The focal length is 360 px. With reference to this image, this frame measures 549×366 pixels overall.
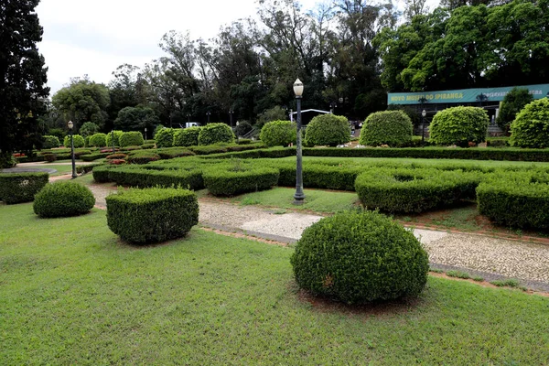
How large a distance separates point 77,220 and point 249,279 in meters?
5.54

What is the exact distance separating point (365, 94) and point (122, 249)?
132 feet

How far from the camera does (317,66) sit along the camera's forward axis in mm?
46438

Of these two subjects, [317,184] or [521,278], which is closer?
[521,278]

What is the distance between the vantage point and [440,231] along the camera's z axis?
259 inches

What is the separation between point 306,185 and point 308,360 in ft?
29.8

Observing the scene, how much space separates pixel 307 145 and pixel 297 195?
606 inches

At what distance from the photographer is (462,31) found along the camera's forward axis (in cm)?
3145

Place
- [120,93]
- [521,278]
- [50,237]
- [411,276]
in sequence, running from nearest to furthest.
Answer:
[411,276]
[521,278]
[50,237]
[120,93]

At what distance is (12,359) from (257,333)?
78.0 inches

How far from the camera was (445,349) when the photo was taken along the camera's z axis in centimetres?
276

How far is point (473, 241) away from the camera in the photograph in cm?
584

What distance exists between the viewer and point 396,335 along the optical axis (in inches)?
118

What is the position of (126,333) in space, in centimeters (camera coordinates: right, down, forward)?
(-131, 134, 316)

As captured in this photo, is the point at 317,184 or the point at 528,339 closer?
the point at 528,339

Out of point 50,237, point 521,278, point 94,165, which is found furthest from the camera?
point 94,165

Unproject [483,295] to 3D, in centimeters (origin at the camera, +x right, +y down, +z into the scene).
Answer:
(212, 114, 361)

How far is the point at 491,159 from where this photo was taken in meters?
15.6

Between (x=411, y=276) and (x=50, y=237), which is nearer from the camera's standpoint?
(x=411, y=276)

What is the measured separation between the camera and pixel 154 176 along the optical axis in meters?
11.9

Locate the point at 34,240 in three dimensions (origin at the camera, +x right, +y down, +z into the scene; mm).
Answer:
(-4305, 1025, 6367)

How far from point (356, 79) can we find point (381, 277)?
42.9 m

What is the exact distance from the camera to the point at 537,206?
5.82m
